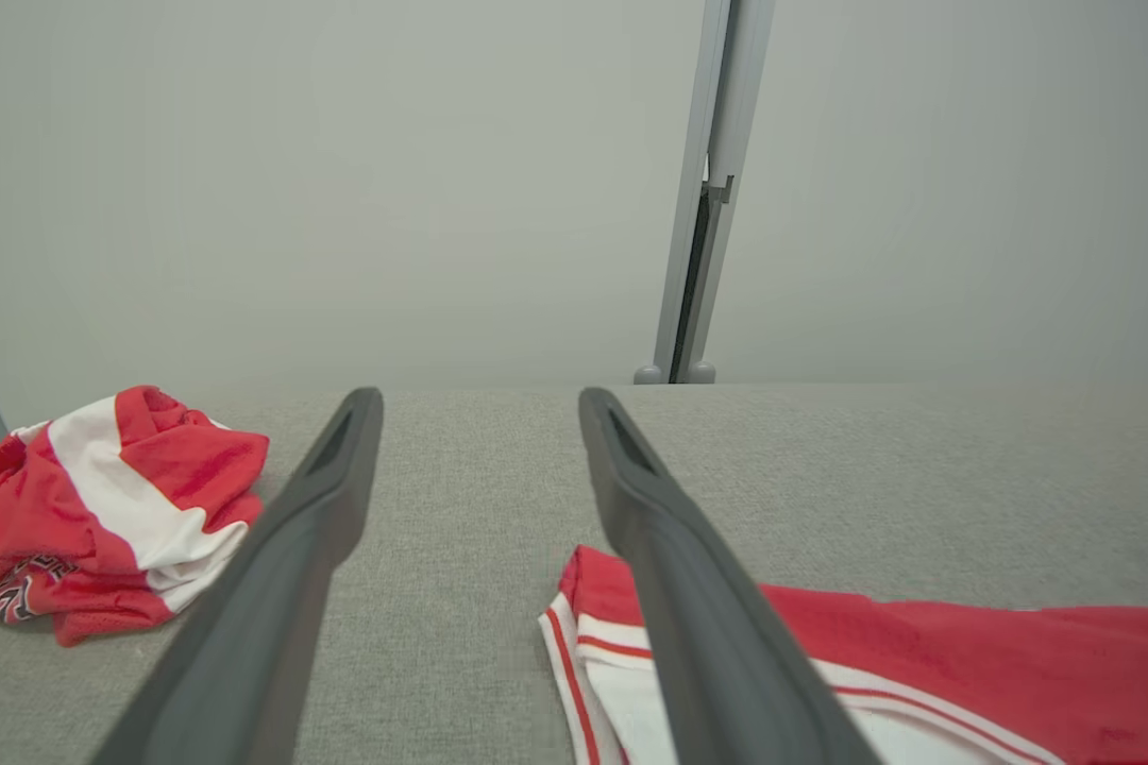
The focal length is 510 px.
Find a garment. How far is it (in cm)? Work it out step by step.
Pixel: (98, 513)
Opposite edges: (39, 615), (140, 386)
Size in the image = sqrt((140 - 39)^2 + (615 - 386)^2) = 250 px
Physical size ≈ 12.0 cm
Distance = focal length * physical size / size in the image = 510 * 12.0 / 250 = 24.5 cm
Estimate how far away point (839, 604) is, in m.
0.218
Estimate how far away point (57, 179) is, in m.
0.642
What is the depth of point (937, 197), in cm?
66.8
